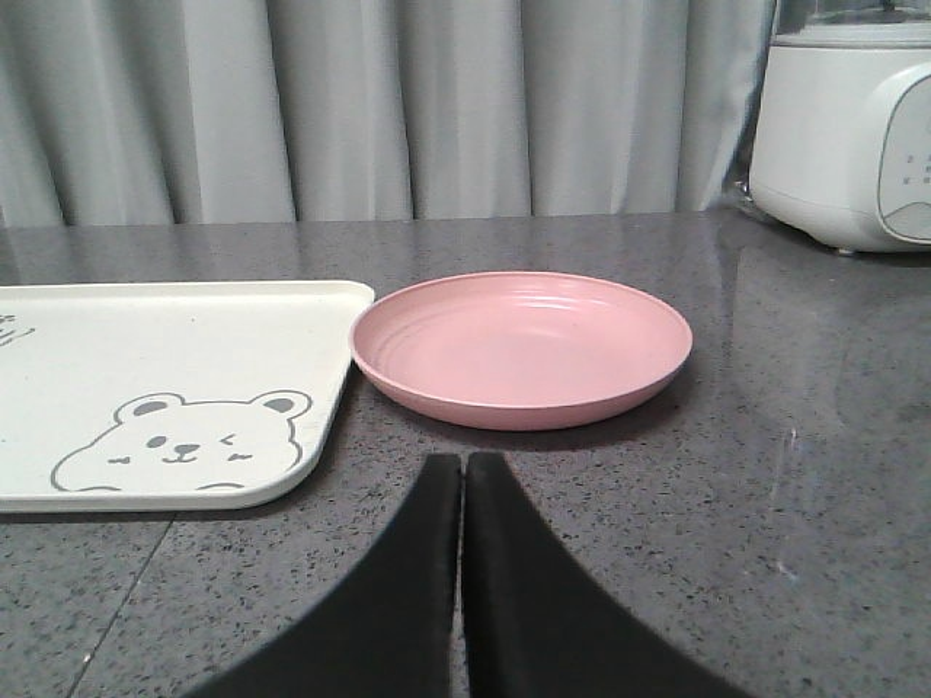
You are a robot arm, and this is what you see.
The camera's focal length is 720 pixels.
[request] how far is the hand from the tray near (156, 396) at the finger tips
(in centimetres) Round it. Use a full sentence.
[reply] From the fingertips, the distance to the tray near (156, 396) comes to 34 centimeters.
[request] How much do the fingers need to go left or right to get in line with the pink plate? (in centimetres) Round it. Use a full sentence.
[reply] For the fingers to line up with the pink plate, the hand should shift 2 centimeters right.
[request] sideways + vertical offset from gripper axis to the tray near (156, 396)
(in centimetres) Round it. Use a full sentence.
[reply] To center the tray near (156, 396) on the tool axis, the gripper moves 17 centimeters left and 11 centimeters down.
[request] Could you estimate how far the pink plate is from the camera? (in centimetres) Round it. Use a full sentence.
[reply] The distance from the camera to the pink plate is 45 centimeters.
